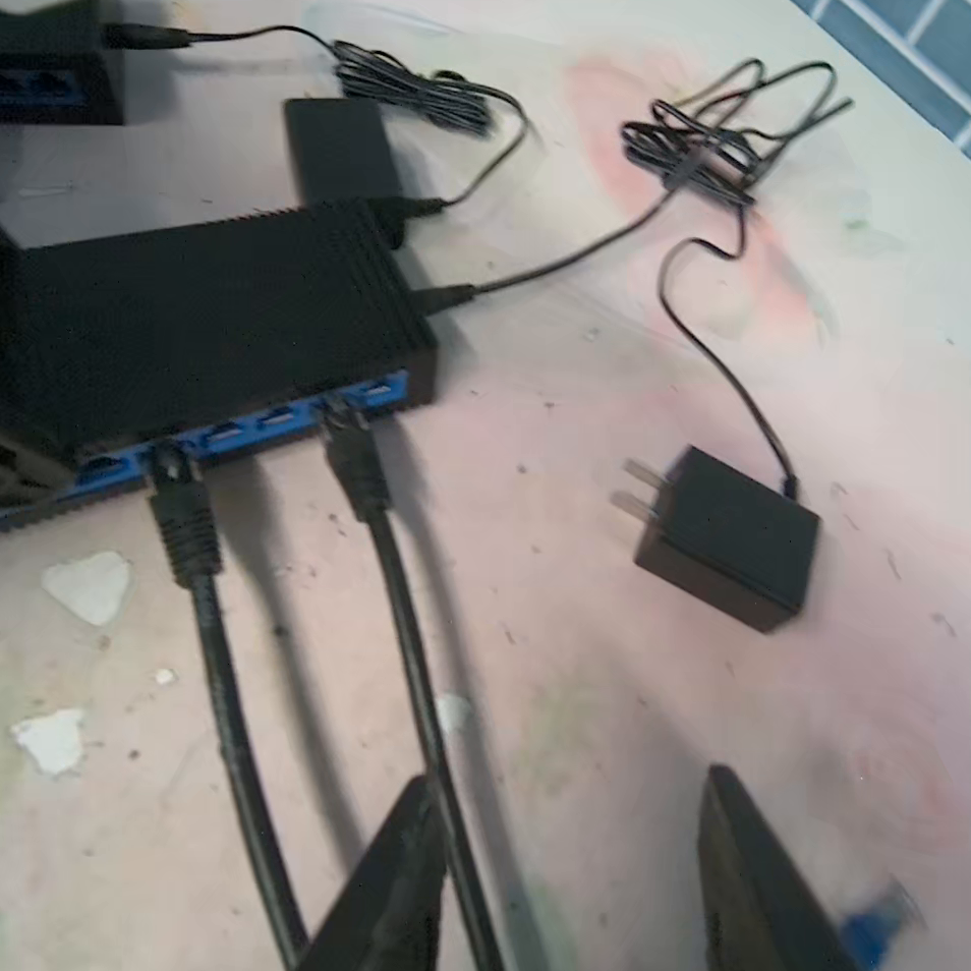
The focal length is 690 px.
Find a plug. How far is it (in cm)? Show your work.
Location: (732, 538)
Edges: (684, 590), (746, 474)
Apparent size = √((746 - 684)² + (590 - 474)²) = 132 px
True size ≈ 4.0 cm
Distance from the camera = focal length · true size / apparent size = 690 · 4.0 / 132 = 20.9 cm
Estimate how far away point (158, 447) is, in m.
0.174
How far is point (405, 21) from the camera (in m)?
0.328
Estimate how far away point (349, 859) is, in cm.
7.7
